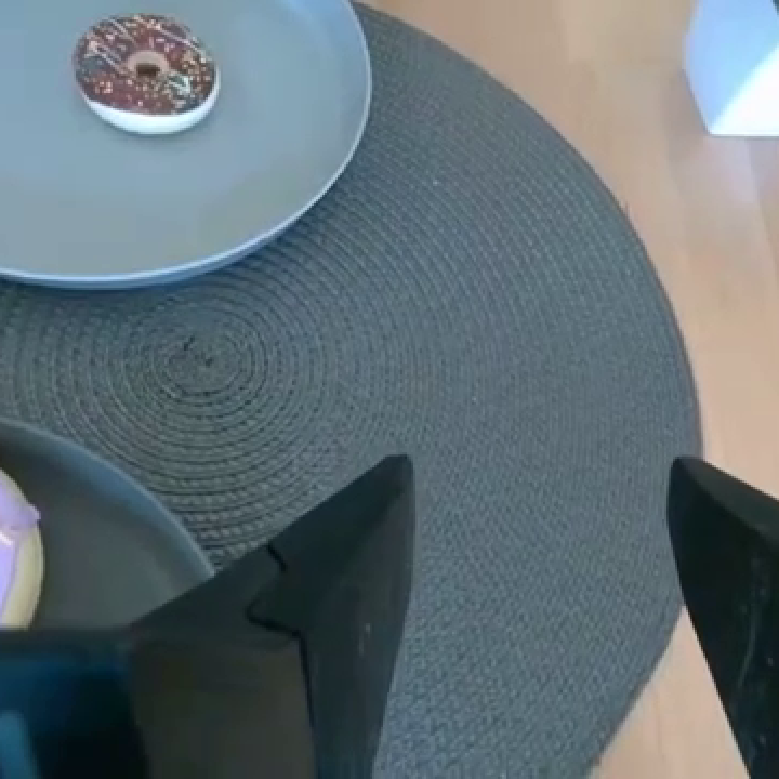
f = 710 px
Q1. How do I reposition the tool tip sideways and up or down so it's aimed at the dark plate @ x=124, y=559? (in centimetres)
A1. 11.0 to the left, then 6.0 down

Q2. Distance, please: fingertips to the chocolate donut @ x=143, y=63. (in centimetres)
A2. 23.3

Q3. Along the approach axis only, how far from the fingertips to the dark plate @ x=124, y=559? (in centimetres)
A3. 7.5

